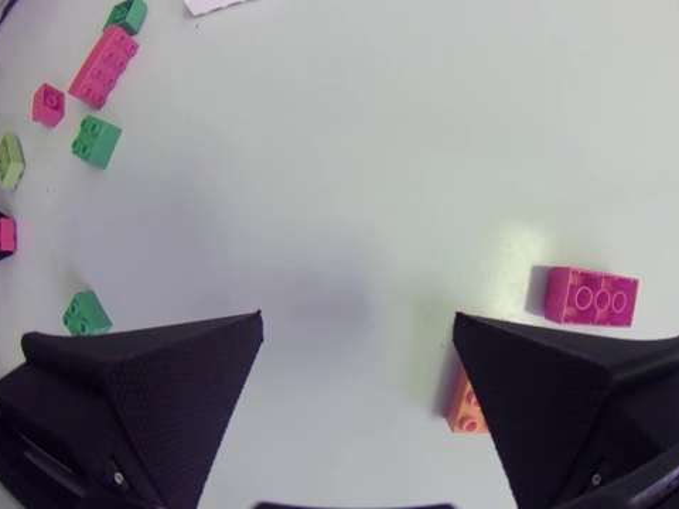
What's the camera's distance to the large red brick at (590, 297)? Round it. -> 14 centimeters
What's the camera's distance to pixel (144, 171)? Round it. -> 18 centimeters
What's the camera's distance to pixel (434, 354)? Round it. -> 17 centimeters
